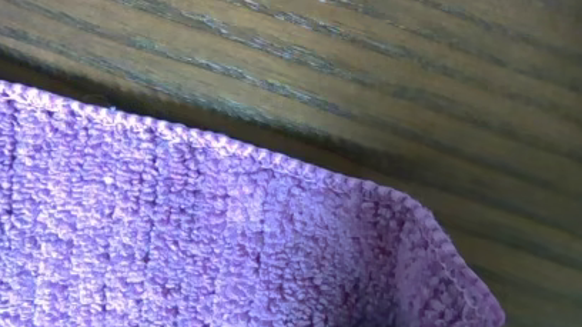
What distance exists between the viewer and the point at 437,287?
8.2 centimetres

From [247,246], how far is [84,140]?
3.8cm

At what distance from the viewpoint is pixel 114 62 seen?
3.86 inches

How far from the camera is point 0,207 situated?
0.100 m

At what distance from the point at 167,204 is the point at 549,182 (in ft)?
0.248

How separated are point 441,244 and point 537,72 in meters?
0.038

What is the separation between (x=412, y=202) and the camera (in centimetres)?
8.6

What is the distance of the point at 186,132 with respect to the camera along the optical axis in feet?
0.305

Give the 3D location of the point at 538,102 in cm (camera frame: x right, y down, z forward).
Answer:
(4.8, -1.2, 8.5)

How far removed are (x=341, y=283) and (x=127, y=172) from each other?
48 mm

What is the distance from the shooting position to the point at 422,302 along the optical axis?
84 mm

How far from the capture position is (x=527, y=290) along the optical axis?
0.087m

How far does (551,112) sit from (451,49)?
23 millimetres

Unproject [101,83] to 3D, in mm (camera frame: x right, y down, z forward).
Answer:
(-37, -16, 99)

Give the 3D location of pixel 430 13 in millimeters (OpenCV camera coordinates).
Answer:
(27, -28, 88)

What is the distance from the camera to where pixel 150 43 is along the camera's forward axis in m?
0.097

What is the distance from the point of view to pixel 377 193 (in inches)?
3.44
